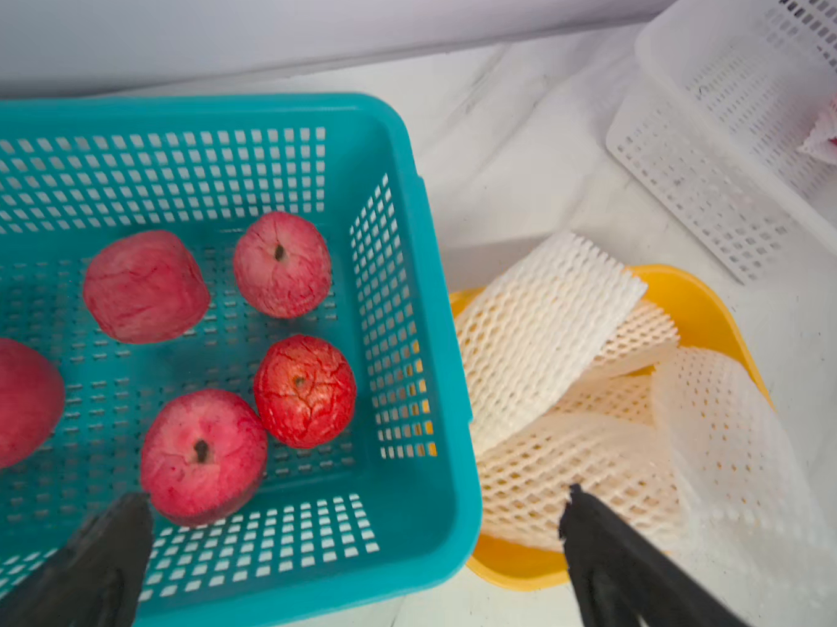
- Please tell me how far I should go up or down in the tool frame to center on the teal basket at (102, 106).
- The gripper should go 6.4 centimeters up.
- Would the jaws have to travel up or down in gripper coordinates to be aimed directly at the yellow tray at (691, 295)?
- You'd move down.
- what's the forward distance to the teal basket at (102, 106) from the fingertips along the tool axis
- Looks like 20.3 centimeters.
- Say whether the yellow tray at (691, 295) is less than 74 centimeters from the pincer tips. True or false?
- true
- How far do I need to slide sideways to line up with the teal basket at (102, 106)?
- Best guess: 15.5 centimeters to the left.
